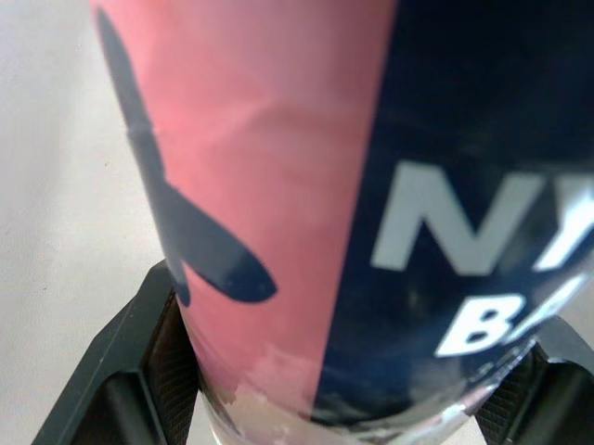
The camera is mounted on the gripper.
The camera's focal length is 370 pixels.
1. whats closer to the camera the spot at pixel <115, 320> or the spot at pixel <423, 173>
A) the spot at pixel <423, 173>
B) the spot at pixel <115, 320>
A
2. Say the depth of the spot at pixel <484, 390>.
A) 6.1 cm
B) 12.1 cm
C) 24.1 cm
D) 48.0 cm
A
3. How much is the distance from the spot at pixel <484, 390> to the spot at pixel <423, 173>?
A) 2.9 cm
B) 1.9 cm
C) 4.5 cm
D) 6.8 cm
C
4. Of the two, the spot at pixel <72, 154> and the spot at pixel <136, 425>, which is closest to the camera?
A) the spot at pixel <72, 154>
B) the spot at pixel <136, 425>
B
